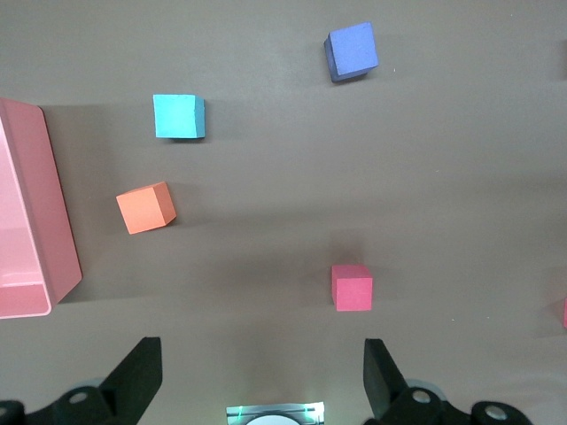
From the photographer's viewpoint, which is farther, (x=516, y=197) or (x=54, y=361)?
(x=54, y=361)

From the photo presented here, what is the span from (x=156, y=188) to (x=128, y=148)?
94 mm

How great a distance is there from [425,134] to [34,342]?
800mm

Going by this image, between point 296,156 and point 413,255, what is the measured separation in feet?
0.899

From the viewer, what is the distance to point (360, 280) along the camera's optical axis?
558 mm

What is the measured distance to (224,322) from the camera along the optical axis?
638mm

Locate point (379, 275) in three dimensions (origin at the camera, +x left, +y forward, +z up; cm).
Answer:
(-16.9, 62.1, -10.8)

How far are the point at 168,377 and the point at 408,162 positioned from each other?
1.970ft

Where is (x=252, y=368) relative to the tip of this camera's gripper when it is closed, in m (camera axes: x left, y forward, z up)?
(0.056, 0.499, -0.234)

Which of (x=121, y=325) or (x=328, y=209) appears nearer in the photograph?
(x=328, y=209)

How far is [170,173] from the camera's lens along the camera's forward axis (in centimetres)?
56.8

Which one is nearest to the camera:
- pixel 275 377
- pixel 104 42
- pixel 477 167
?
pixel 104 42

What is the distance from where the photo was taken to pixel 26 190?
0.478 metres

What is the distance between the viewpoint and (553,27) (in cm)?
52.6

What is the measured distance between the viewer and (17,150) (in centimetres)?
46.9

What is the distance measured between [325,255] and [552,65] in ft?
1.548

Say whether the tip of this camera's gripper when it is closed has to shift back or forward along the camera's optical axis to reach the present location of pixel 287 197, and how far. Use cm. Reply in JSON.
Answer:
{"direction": "forward", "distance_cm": 41.9}

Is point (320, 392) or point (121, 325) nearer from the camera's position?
point (121, 325)

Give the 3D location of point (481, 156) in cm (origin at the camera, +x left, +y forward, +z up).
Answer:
(-32.8, 57.2, 10.1)

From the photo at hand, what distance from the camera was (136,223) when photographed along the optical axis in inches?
20.66

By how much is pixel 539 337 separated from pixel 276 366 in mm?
511

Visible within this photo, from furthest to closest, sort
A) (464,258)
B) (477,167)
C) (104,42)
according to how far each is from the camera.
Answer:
(464,258) > (477,167) > (104,42)

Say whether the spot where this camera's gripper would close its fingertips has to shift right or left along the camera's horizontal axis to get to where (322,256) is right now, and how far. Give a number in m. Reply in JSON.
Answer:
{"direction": "right", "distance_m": 0.074}

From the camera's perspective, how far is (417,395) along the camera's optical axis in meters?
0.105

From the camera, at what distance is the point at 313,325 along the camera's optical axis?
2.110 feet

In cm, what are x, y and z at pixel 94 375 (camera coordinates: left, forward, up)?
(37.3, 66.1, -31.0)

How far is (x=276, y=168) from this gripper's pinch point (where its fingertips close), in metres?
0.430
